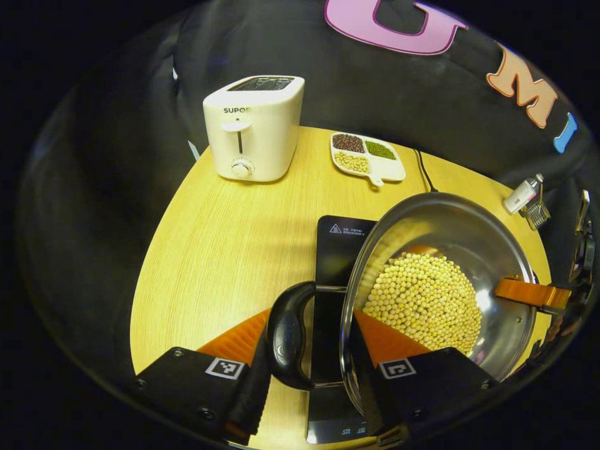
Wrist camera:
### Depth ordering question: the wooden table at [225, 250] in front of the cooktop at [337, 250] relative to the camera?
No.

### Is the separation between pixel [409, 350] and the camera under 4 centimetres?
No.

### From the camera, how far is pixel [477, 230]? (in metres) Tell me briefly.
Seen from the camera, pixel [477, 230] lies at a depth of 0.168 metres.

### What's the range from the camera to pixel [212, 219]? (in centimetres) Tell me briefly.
From the lens, pixel [212, 219] is about 27.0 centimetres away.

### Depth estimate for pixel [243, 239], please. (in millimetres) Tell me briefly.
The z-distance from the camera to pixel [243, 239] is 257 millimetres.

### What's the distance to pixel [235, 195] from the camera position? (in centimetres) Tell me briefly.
Measured from the camera, pixel [235, 195] is 29.9 centimetres away.

